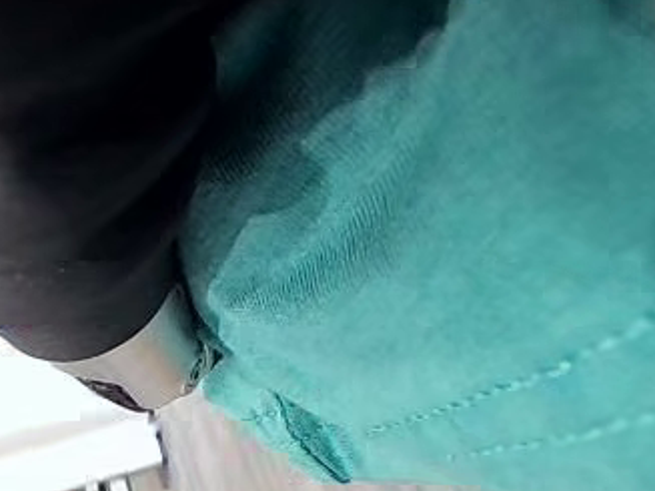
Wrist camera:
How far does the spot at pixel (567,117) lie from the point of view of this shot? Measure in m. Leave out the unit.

0.069

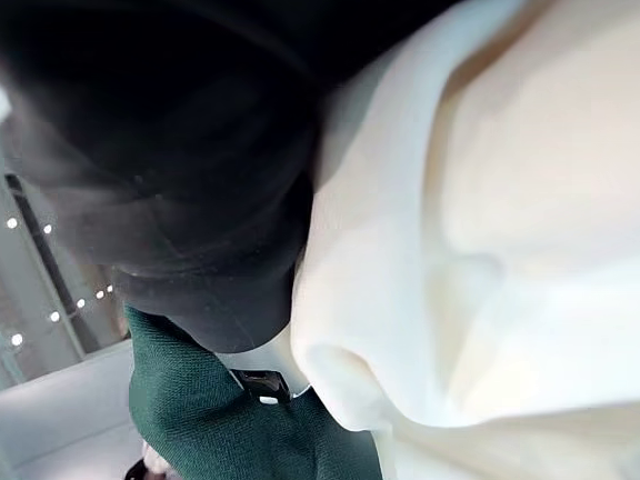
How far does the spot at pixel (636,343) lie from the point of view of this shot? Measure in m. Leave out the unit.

0.067

